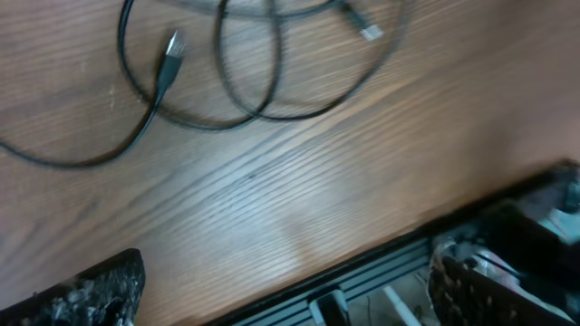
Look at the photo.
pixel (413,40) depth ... 27.5 centimeters.
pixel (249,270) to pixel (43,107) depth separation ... 12.8 centimeters.
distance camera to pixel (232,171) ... 28.2 centimeters.
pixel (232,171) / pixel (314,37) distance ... 14.1 centimeters.
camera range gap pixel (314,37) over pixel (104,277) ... 17.3 centimeters.
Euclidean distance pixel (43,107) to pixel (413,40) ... 31.3 centimeters.
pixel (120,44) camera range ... 21.2 centimeters.
